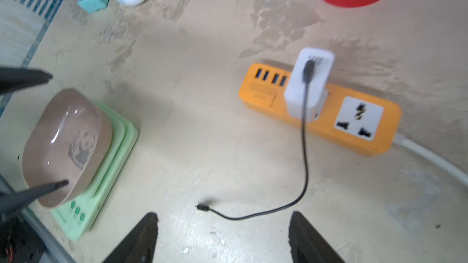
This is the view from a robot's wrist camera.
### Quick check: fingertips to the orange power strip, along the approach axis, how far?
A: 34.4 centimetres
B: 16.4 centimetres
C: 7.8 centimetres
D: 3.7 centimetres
B

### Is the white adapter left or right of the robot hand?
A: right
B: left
A

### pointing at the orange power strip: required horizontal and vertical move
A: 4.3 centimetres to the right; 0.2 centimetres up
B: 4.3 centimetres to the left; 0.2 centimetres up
A

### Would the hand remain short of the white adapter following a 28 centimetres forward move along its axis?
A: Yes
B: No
B

